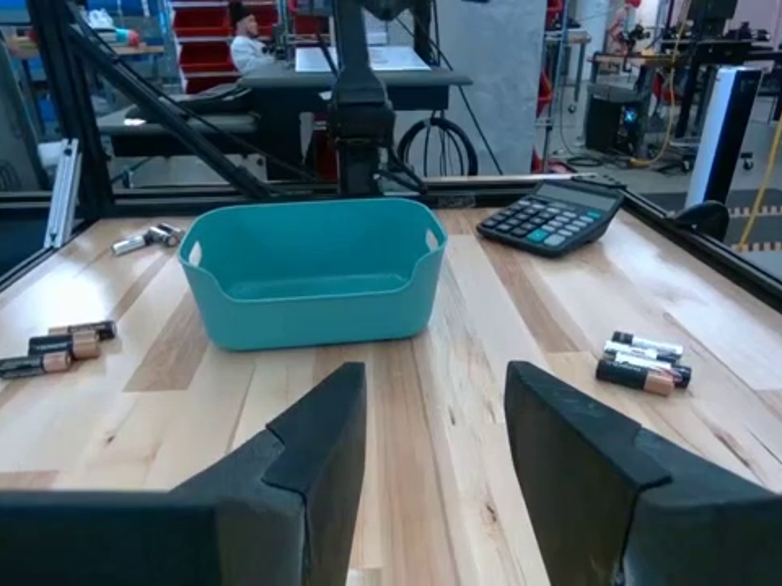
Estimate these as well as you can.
<question>Suppose the copper-tipped battery located at 20,367 moved straight down the image without any sideways drift. Would it end up in the left half of the frame?</question>
<answer>Yes</answer>
<question>If the camera rolled a full turn around its lens axis, which side of the image would the copper-tipped battery located at 20,367 be on, right or left?</question>
<answer>Left</answer>
<question>If the robot shifts sideways to the camera's left, does it go away from or toward the dark copper-ended battery located at 77,342?</question>
<answer>Toward</answer>
